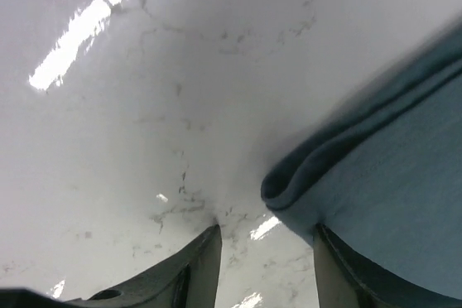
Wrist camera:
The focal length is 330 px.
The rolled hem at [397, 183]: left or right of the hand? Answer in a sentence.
To bring the tool in line with the rolled hem at [397, 183], nudge it right.

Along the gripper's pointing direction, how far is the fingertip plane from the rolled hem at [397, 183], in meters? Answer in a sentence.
To be level with the rolled hem at [397, 183], the gripper must still advance 0.018m.

